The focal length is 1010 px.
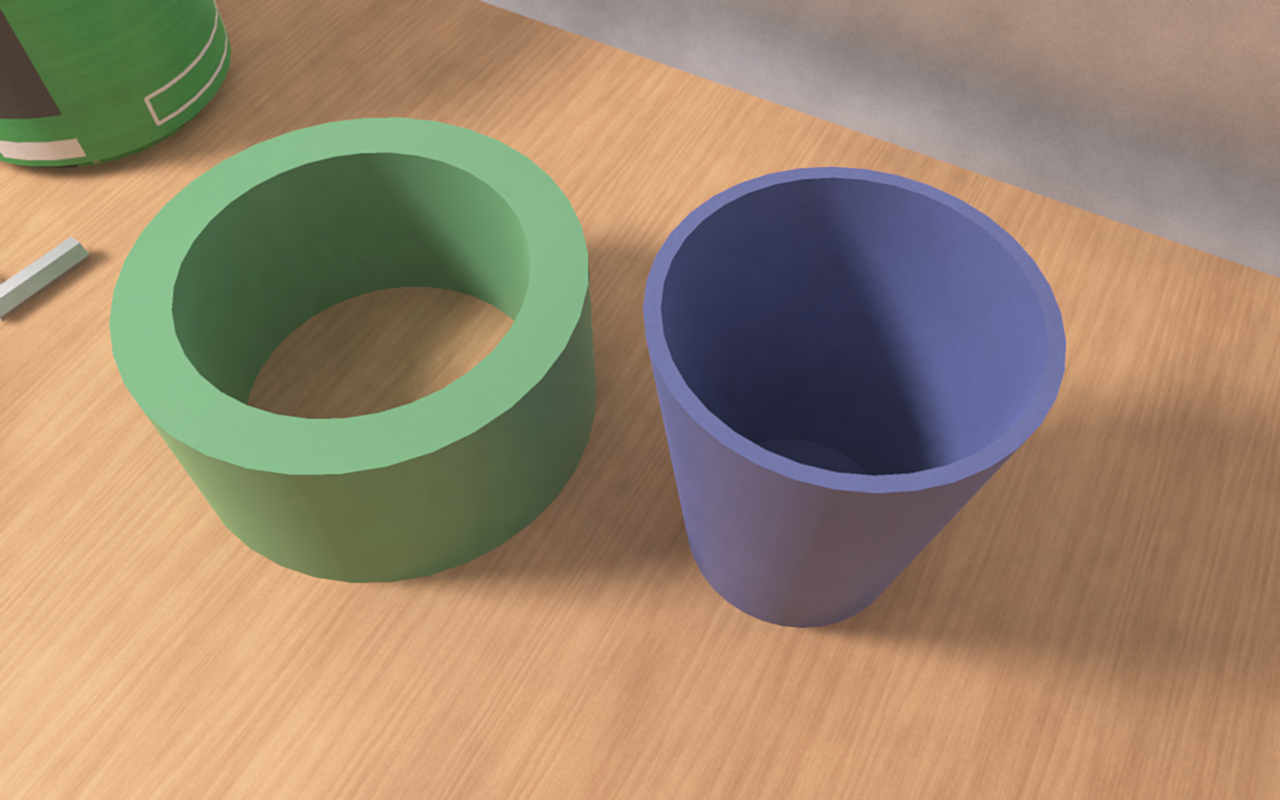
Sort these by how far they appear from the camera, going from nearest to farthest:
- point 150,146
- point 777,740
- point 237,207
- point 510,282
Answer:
1. point 777,740
2. point 237,207
3. point 510,282
4. point 150,146

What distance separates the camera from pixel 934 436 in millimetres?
212

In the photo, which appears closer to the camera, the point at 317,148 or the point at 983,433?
the point at 983,433

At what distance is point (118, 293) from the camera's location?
0.215m

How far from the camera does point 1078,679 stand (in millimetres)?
216

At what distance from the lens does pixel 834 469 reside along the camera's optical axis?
24.1 centimetres

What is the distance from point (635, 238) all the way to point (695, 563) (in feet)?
0.337

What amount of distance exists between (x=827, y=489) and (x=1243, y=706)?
0.126 meters

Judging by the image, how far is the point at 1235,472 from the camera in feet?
0.806

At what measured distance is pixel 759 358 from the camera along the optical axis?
0.733 feet

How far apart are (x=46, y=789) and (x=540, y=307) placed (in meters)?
0.139

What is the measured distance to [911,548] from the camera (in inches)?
7.27

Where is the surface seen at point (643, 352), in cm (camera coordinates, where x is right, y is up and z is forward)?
(0.1, 1.3, 26.6)

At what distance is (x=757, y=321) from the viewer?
214 millimetres

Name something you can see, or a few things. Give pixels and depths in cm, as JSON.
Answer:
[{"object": "cup", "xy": [840, 379], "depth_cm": 22.8}]

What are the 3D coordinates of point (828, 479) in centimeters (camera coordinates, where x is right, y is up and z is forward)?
(2.9, -1.2, 15.3)

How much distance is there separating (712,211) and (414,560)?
0.331 ft

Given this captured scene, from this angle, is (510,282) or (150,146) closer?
(510,282)
